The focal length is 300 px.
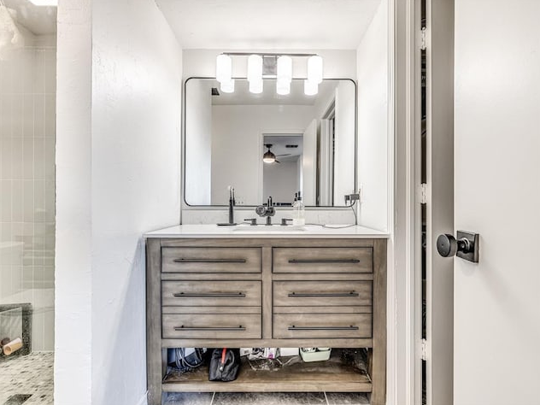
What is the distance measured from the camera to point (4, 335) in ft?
4.57

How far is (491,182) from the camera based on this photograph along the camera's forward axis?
660 millimetres

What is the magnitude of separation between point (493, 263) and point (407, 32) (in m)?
1.21

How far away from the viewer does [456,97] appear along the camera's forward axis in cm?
80

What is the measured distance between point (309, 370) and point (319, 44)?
2.16 meters

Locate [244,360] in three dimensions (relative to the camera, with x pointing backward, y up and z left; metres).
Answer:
(-1.76, -0.94, 0.15)

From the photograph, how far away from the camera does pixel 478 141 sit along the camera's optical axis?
0.70m

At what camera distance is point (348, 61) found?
222 centimetres

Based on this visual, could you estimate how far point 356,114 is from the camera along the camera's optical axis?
219cm

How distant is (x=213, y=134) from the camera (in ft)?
7.39

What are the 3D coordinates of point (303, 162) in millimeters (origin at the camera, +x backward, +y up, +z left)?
(-2238, 301, -256)

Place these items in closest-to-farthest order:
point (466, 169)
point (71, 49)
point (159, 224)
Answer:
point (466, 169)
point (71, 49)
point (159, 224)

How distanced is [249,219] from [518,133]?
1.76 meters

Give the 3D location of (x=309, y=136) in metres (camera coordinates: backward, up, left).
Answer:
(-2.23, 0.50, -0.30)

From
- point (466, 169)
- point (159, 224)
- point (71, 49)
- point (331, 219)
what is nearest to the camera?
point (466, 169)

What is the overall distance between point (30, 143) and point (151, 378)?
1265 millimetres

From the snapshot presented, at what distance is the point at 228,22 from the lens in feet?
6.30

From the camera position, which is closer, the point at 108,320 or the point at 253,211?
the point at 108,320

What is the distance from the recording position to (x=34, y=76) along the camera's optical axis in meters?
1.34

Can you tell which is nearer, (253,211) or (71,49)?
(71,49)

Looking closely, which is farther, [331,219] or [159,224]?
[331,219]

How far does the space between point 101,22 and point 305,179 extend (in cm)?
153

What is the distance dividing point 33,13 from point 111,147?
71cm
